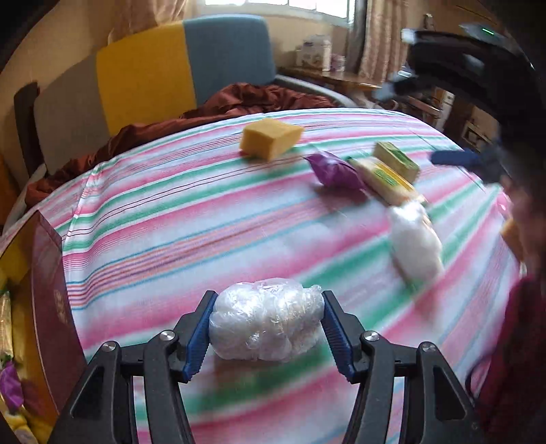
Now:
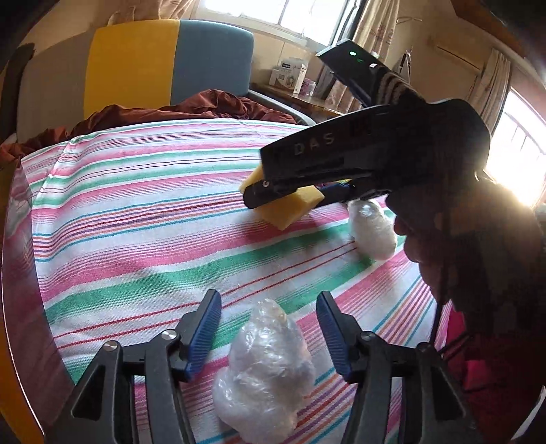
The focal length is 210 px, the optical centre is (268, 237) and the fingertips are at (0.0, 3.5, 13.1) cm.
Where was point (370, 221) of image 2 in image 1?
[413, 236]
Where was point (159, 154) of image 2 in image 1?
[179, 176]
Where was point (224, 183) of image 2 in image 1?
[249, 203]
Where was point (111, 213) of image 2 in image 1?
[133, 258]
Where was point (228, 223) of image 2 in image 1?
[251, 259]
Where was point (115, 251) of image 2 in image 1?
[140, 303]
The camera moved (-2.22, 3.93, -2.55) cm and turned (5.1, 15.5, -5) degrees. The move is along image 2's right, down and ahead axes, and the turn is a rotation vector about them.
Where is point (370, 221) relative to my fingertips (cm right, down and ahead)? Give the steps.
Same point in image 1: (413, 236)
Lens distortion: too large to triangulate
Depth by eye ≈ 18.2 cm
Right of the camera ≈ 9.7 cm
Down from the camera ≈ -1.6 cm
From the fingertips = (right, down, depth) - fingertips = (9.7, -1.6, 18.2) - (0.0, 3.5, 13.1) = (9.7, -5.1, 5.1) cm
Between the fingers? no
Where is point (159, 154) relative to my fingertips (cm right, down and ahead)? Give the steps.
Same point in image 1: (179, 176)
Lens distortion: too large to triangulate
Depth by eye ≈ 22.8 cm
Right of the camera ≈ -14.1 cm
Down from the camera ≈ -10.7 cm
From the fingertips = (right, down, depth) - fingertips = (-14.1, -10.7, 22.8) - (0.0, 3.5, 13.1) = (-14.1, -14.2, 9.7) cm
Between the fingers? no
